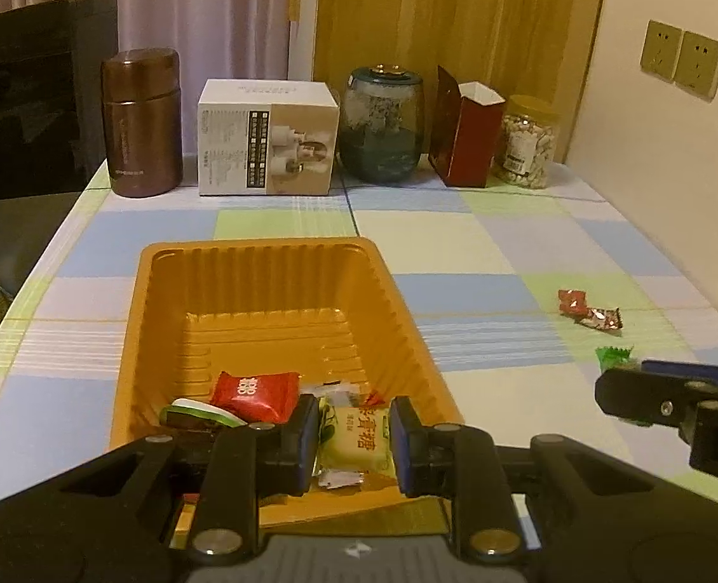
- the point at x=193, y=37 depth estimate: 133 centimetres
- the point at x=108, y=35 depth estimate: 79 centimetres
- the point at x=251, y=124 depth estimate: 57 centimetres
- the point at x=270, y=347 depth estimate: 41 centimetres
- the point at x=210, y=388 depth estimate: 37 centimetres
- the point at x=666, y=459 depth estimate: 33 centimetres
